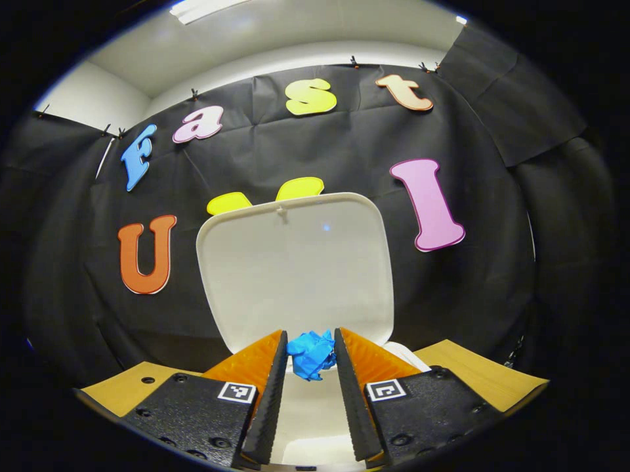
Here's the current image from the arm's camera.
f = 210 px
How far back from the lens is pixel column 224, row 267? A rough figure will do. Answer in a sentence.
Pixel column 224, row 267 has a depth from the camera of 18 centimetres.
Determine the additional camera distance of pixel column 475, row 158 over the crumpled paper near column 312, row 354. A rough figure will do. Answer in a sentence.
Along the depth axis, pixel column 475, row 158 lies beyond the crumpled paper near column 312, row 354 by 40 centimetres.
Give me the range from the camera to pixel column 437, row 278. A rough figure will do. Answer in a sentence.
Judging by eye, pixel column 437, row 278 is 50 centimetres from the camera.
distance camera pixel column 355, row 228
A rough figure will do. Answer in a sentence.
In camera coordinates, pixel column 355, row 228 has a depth of 18 centimetres.
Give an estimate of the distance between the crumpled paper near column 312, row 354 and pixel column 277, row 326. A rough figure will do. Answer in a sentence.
Taking depth into account, the crumpled paper near column 312, row 354 and pixel column 277, row 326 are 7 centimetres apart.
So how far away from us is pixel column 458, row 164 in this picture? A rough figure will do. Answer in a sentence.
Pixel column 458, row 164 lies at roughly 53 centimetres from the camera.
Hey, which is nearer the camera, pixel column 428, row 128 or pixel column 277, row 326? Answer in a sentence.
Weighing pixel column 428, row 128 against pixel column 277, row 326 for camera distance, the nearer is pixel column 277, row 326.
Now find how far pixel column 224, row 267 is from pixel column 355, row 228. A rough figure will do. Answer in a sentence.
The direct distance between pixel column 355, row 228 and pixel column 224, row 267 works out to 13 centimetres.
